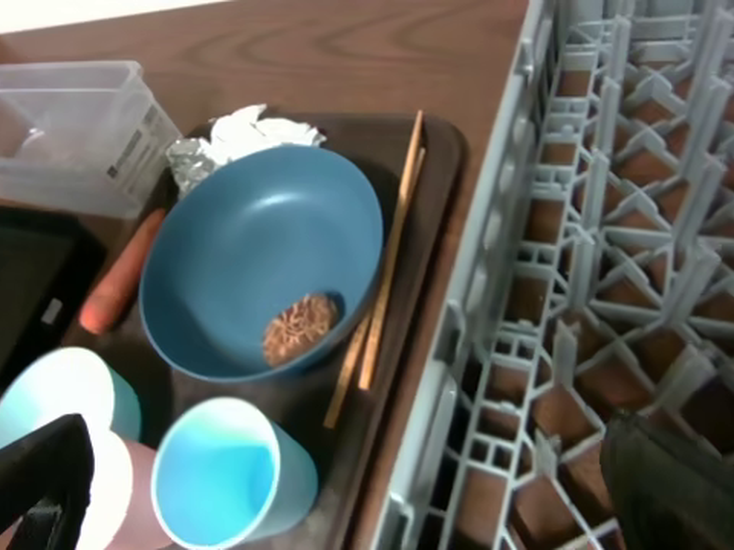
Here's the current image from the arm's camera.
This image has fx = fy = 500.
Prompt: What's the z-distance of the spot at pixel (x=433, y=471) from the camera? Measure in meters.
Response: 0.247 meters

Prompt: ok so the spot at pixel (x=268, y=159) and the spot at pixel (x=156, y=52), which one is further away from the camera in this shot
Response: the spot at pixel (x=156, y=52)

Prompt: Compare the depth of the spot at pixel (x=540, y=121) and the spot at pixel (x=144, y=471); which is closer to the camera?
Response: the spot at pixel (x=144, y=471)

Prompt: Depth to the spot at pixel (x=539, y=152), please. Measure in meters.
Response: 0.374 meters

